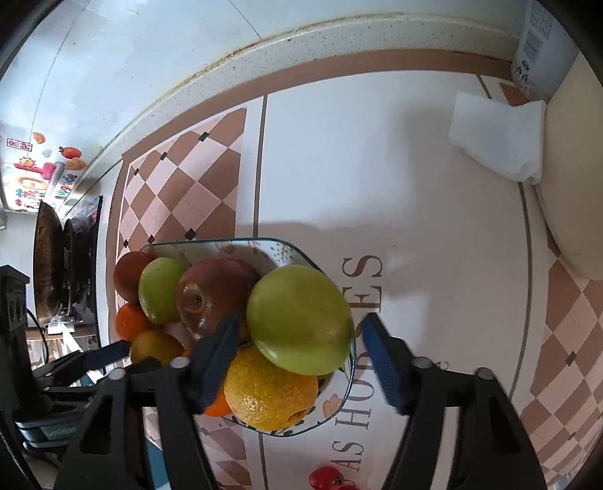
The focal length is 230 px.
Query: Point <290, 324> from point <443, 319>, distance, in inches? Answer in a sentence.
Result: Between point <290, 324> and point <443, 319>, the distance is 4.3 in.
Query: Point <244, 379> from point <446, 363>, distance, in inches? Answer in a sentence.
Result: Between point <244, 379> and point <446, 363>, the distance is 5.4 in.
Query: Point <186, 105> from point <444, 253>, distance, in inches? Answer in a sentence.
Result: Between point <186, 105> and point <444, 253>, the distance is 13.4 in.
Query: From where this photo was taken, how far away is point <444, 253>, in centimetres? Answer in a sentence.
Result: Point <444, 253> has a depth from the camera of 13.8 cm.
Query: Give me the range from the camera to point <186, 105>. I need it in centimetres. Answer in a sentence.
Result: In this image, the depth of point <186, 105> is roughly 24.0 cm.
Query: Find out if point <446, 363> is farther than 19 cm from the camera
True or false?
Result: false
